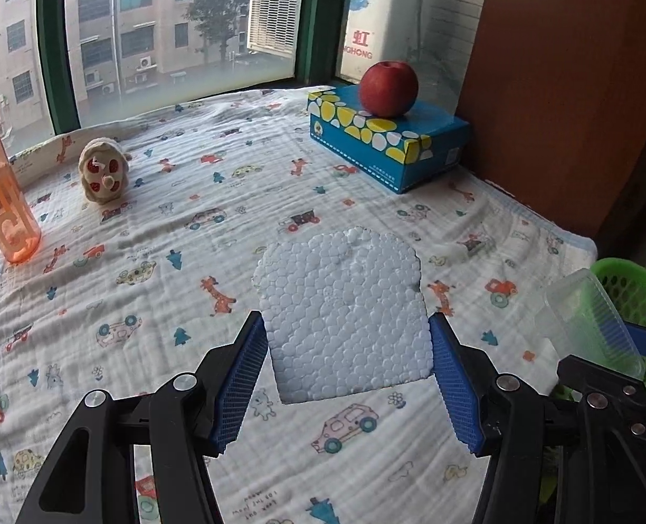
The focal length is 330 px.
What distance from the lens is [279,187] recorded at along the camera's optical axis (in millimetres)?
433

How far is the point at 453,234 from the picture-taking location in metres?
0.384

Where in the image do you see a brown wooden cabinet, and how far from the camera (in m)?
(572,54), 0.266 m

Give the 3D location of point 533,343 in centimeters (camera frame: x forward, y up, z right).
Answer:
(26.8, -8.6, 20.7)

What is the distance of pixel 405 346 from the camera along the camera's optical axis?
108mm

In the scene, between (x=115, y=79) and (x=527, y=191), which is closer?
(x=527, y=191)

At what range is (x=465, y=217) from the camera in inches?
15.90

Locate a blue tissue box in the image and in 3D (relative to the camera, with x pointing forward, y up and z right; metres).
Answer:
(393, 135), at (0.385, 0.160, 0.088)

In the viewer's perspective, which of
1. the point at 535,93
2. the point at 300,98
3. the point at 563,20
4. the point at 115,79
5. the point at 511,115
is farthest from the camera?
the point at 300,98

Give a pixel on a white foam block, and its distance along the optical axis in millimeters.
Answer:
[343,312], 113 millimeters

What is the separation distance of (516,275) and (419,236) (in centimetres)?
12.9

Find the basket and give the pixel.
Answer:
(636, 285)

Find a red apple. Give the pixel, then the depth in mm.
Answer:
[389, 88], 384 mm

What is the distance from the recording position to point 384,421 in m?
0.228

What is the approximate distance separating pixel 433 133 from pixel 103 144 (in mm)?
452

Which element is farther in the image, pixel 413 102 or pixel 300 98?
pixel 300 98

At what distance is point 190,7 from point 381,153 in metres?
0.513

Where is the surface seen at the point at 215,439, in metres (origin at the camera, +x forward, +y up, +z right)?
(0.067, -0.043, -0.026)

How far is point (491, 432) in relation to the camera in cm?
6.2

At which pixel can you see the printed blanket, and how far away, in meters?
(108, 317), 0.271 meters

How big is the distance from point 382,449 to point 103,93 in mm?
709

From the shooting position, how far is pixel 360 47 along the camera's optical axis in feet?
2.894

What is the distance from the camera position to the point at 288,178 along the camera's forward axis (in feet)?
1.471
